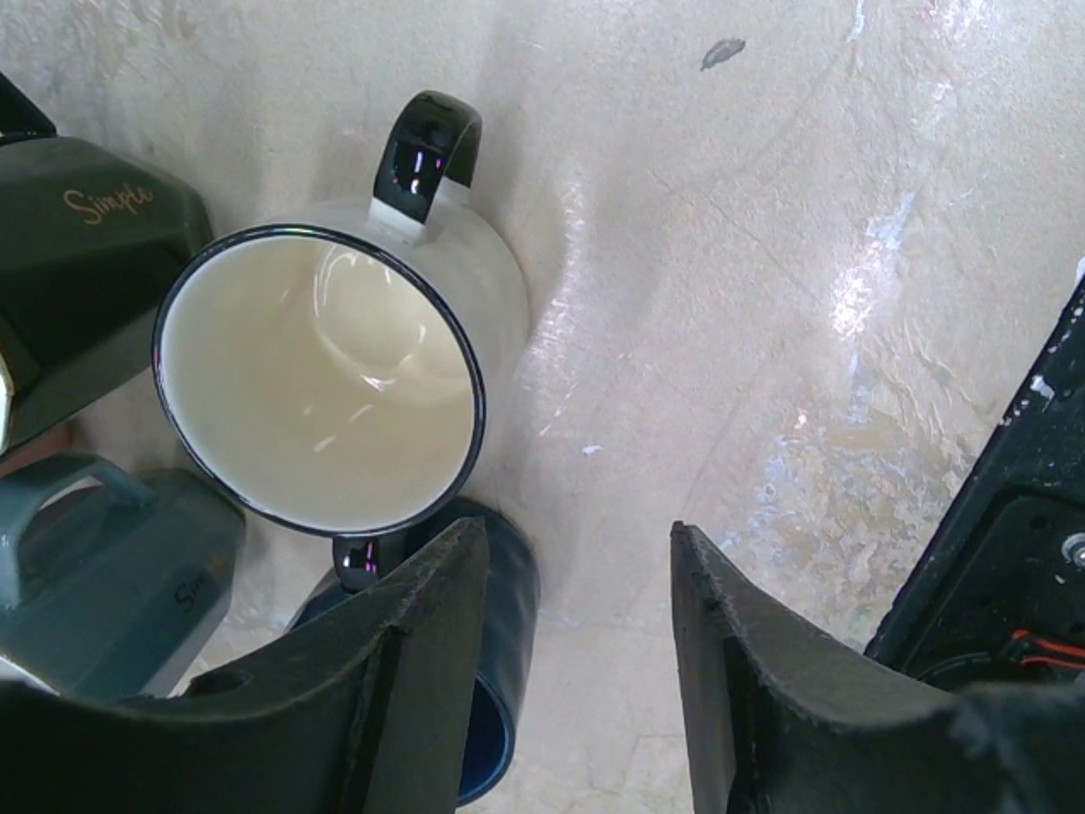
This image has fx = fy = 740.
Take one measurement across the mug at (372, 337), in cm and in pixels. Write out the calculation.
True size ≈ 7.6 cm
Edge pixels: (285, 217), (469, 471)
Apparent size = sqrt((469 - 285)^2 + (471 - 217)^2) = 314 px
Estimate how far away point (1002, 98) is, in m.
0.225
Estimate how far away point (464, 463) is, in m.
0.194
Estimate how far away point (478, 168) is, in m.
0.245
